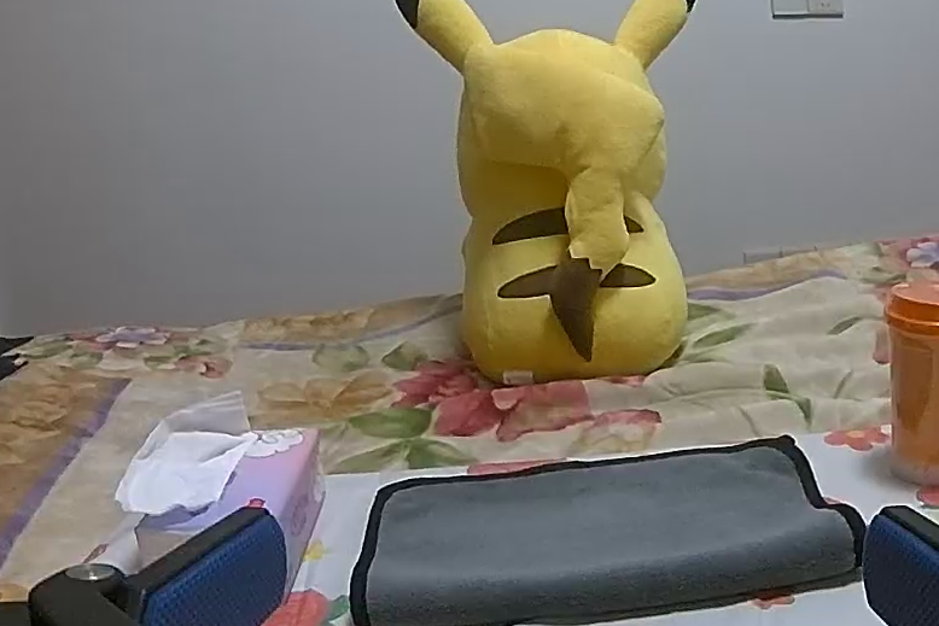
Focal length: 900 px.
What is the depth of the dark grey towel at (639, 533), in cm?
52.2
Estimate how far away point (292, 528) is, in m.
0.516
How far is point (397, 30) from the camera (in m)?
1.727
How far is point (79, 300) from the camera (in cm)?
177.6
